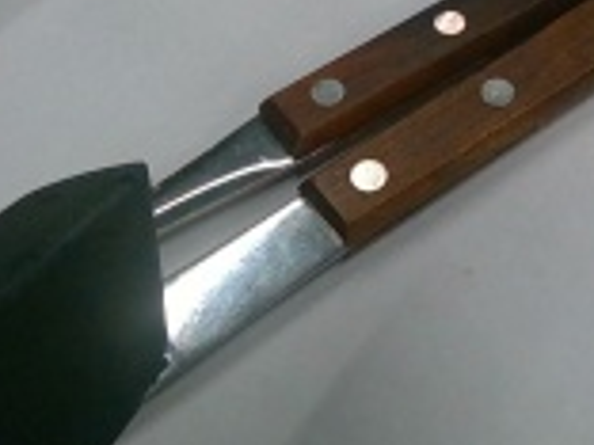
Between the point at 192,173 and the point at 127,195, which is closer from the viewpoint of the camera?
the point at 127,195

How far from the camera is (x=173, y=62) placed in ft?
0.538

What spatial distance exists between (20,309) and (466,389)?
74 millimetres

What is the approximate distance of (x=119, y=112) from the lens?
15.9cm

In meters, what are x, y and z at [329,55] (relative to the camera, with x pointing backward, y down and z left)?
(-0.160, -0.032, -0.006)

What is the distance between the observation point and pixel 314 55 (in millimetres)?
161

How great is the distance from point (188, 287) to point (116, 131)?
0.038m

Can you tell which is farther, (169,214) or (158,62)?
(158,62)

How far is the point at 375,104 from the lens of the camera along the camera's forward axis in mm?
143

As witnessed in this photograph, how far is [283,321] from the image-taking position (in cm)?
13.5

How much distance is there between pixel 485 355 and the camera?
0.127 metres

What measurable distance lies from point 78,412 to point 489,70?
9.2cm

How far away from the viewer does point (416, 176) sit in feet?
0.438

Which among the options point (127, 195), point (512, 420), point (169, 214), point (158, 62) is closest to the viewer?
point (127, 195)

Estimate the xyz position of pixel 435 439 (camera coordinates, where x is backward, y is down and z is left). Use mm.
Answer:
(-122, 31, -20)

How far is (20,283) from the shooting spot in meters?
0.070

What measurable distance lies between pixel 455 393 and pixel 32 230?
70 mm

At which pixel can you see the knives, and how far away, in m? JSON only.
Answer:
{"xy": [508, 32], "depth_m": 0.147}
